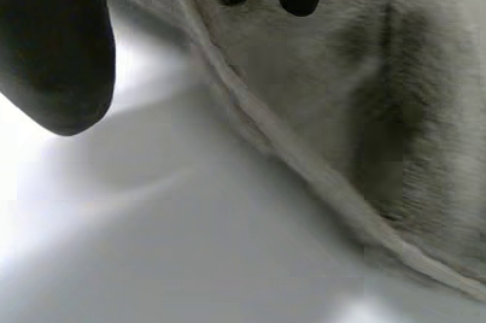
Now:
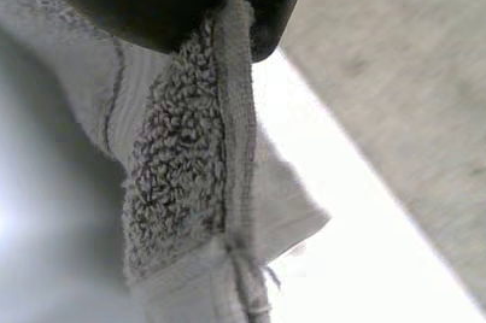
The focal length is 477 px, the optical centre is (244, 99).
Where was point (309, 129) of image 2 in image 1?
out of view
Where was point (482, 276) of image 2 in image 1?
out of view
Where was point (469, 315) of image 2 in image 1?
out of view
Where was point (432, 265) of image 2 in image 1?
out of view
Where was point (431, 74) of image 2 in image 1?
out of view
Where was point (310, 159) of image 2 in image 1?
out of view
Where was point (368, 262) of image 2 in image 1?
out of view
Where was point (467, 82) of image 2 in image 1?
out of view
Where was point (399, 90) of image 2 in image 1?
out of view
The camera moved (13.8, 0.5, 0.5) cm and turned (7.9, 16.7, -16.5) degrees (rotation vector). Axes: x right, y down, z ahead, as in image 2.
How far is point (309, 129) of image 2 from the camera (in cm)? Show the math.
In image 1: out of view, so can't triangulate
Depth by eye ≈ 59.8 cm
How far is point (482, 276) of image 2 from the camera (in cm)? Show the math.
In image 1: out of view, so can't triangulate
Depth by eye ≈ 58.1 cm
